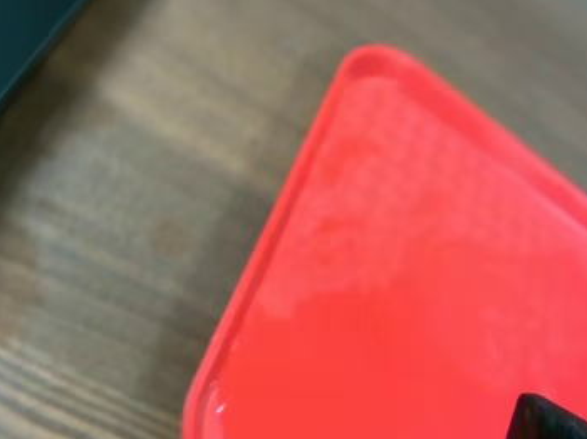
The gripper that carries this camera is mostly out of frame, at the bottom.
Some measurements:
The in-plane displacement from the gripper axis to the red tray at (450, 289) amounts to 4.8 inches right and 3.6 inches down.
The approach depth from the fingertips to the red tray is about 7.6 inches.
